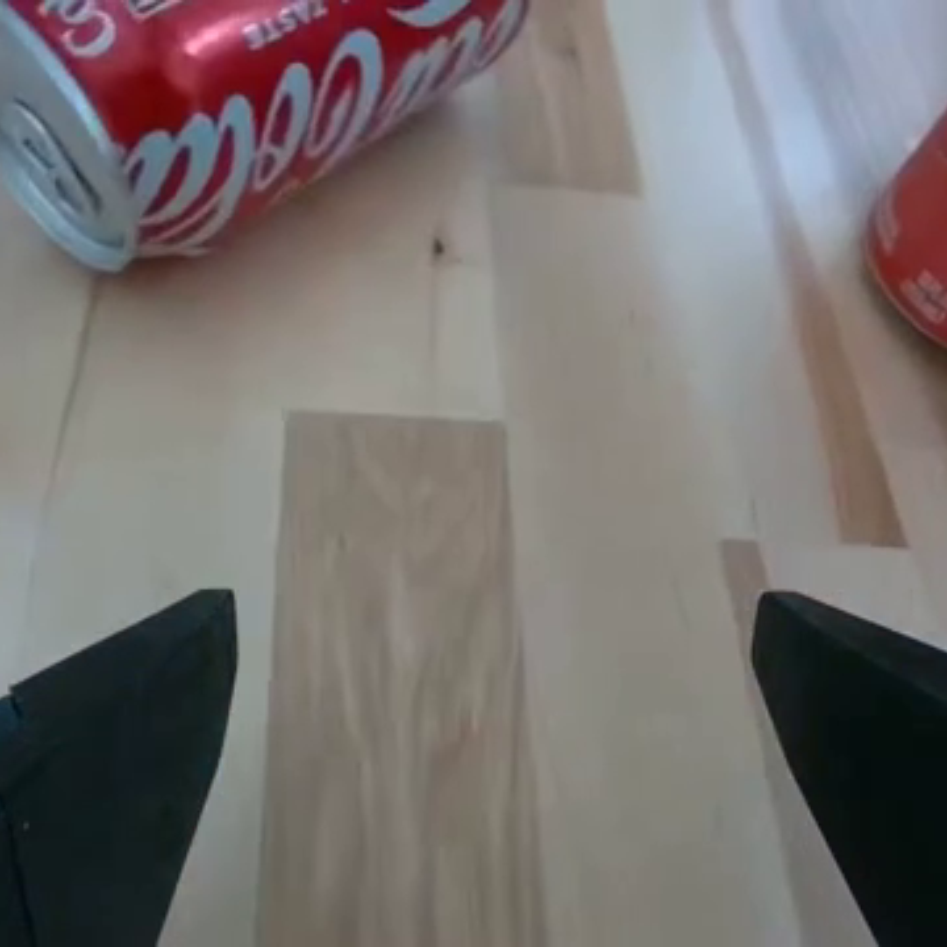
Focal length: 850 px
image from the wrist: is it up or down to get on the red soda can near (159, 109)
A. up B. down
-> A. up
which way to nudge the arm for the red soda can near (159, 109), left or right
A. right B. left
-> B. left
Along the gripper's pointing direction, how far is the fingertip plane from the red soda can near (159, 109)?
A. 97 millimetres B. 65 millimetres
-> B. 65 millimetres
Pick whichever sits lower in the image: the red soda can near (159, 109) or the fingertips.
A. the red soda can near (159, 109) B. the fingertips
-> B. the fingertips
